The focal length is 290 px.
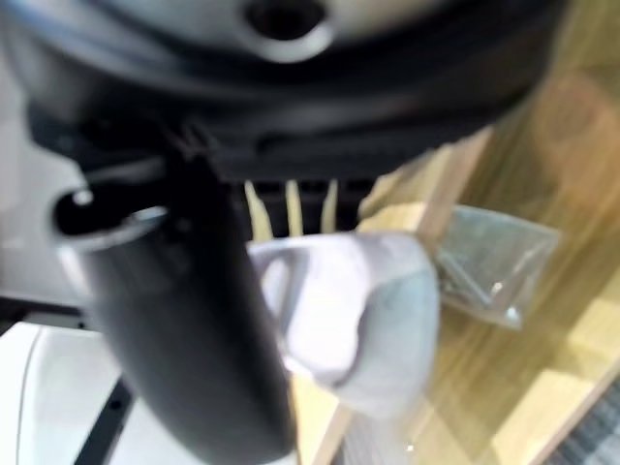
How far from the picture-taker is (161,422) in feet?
0.258

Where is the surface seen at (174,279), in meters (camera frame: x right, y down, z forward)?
(-0.027, 0.008, 0.058)

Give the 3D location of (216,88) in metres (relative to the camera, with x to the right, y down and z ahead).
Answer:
(-0.014, -0.024, 0.045)

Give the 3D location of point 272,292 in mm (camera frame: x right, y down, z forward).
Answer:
(-20, 27, 155)

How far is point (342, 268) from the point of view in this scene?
0.127 metres

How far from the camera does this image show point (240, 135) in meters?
0.054

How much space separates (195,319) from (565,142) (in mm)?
307

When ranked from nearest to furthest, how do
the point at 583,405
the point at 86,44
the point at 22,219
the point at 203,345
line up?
the point at 86,44, the point at 203,345, the point at 583,405, the point at 22,219

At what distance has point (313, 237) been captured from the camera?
0.440ft

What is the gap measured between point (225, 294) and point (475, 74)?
0.206ft

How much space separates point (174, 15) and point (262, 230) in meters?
0.155

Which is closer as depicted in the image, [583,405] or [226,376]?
[226,376]

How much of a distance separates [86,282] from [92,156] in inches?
0.93

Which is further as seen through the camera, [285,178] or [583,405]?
[583,405]

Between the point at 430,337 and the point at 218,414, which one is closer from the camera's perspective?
the point at 218,414

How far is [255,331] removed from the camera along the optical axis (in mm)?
76

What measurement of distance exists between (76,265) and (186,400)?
4.2 centimetres

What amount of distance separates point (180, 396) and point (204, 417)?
1.0 cm

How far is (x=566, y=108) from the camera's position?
9.39 inches

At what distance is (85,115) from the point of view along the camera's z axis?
50 millimetres

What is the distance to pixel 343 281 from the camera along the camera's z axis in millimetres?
128

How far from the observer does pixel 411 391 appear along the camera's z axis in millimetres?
127

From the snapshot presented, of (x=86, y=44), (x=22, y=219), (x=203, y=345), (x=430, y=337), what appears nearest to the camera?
(x=86, y=44)
